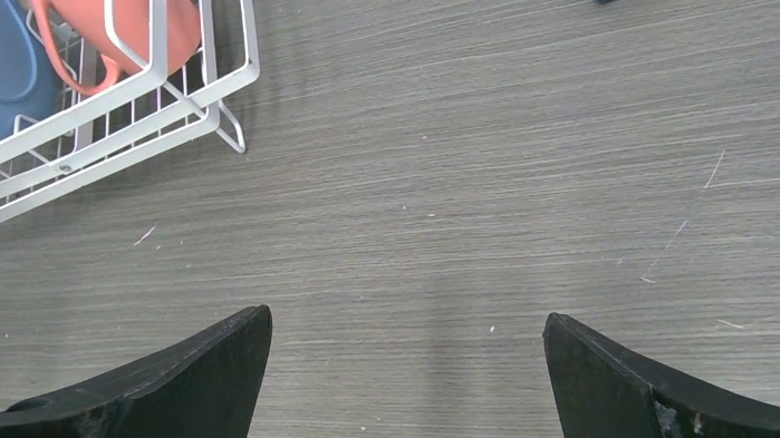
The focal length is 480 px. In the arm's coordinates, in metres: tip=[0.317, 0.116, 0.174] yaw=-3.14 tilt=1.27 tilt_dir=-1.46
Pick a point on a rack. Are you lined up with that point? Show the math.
Rack: at (37, 178)
Where the gripper would land if lowered straight down: (491, 388)
Gap right in the picture ≈ -0.341 m
Gap up in the picture ≈ 0.165 m
Picture right, in the arm's axes = (cos(yaw), sin(yaw)) = (cos(-3.14), sin(-3.14)) = (-1.000, -0.002)
Picture up, in the arm's axes = (-sin(yaw), cos(yaw)) = (0.002, -1.000)
Move = gap right × picture right + gap up × picture up = -0.341 × (-1.000, -0.002) + 0.165 × (0.002, -1.000) = (0.341, -0.164) m
Target = tip + move = (0.317, 0.116) + (0.341, -0.164) = (0.658, -0.048) m
Distance to move = √(0.341² + (-0.164)²) = 0.378 m
Lined up (within 0.02 m)? 0.378 ≥ 0.02, so no
